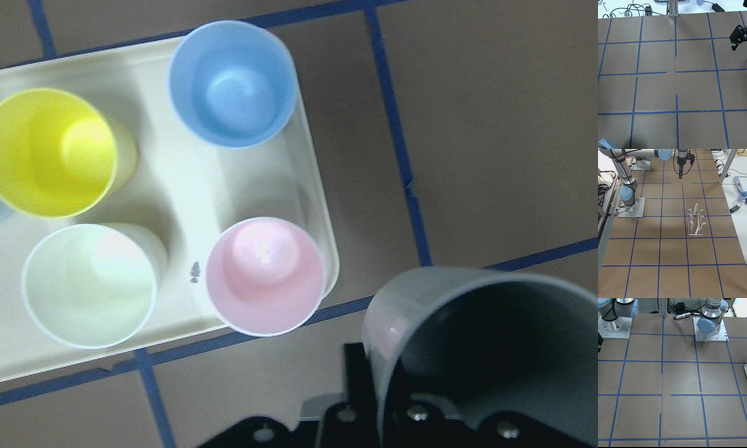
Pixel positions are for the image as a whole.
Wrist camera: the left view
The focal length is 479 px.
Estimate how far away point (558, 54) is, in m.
0.406
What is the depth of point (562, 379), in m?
0.169
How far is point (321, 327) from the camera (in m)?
0.397
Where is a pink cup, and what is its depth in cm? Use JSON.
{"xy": [264, 275], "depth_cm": 35.9}
